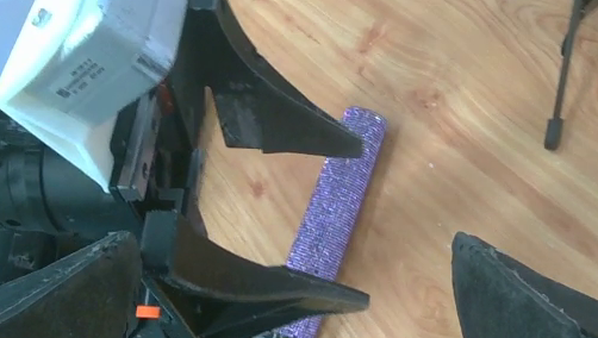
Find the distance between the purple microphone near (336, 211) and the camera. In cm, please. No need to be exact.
About 38 cm
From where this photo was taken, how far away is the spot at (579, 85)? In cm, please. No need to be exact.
About 35 cm
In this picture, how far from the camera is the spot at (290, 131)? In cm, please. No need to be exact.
About 28 cm
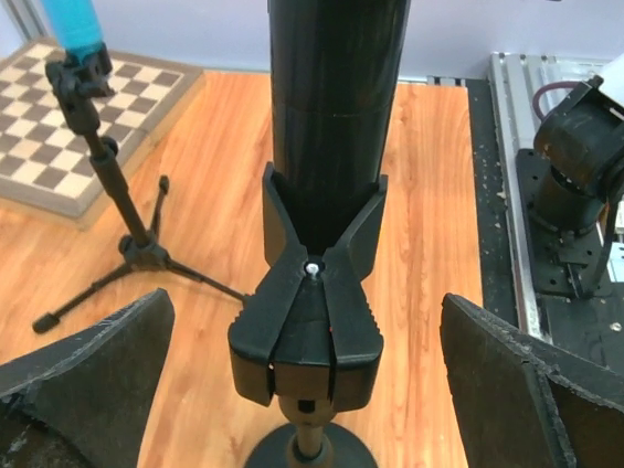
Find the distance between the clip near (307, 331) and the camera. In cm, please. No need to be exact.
About 12 cm
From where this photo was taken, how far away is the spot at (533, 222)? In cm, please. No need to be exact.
About 50 cm
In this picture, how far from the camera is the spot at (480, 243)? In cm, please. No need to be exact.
About 51 cm
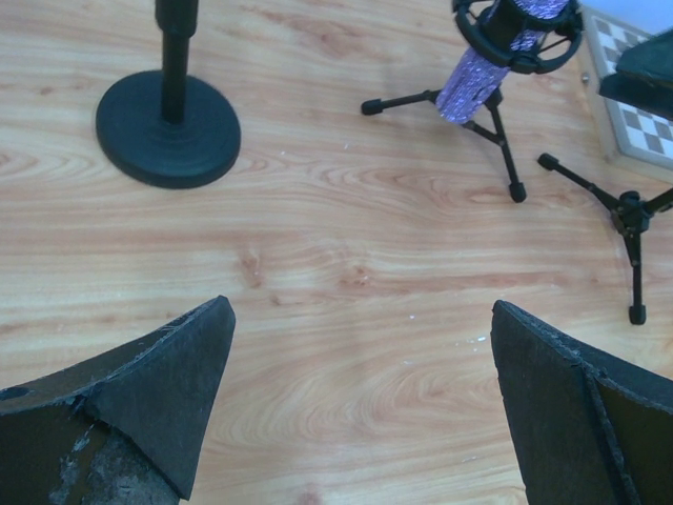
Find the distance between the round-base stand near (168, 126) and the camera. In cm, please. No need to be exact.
About 37 cm
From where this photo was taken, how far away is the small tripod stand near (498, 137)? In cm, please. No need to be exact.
About 47 cm
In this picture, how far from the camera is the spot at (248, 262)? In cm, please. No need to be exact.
About 36 cm
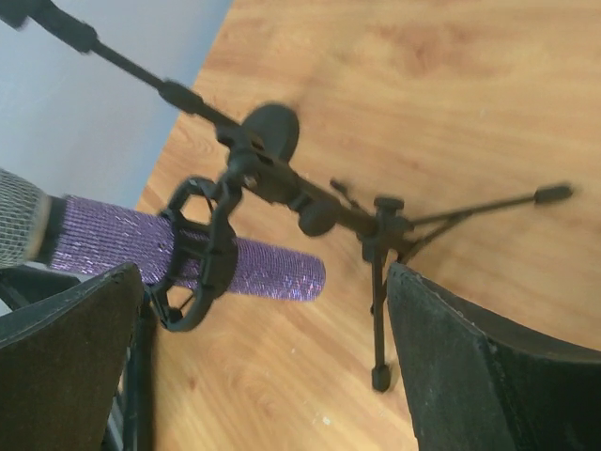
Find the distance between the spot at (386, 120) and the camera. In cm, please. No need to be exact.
About 40 cm
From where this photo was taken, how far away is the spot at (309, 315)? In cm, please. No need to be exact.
About 39 cm
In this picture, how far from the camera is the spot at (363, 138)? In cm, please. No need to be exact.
About 41 cm
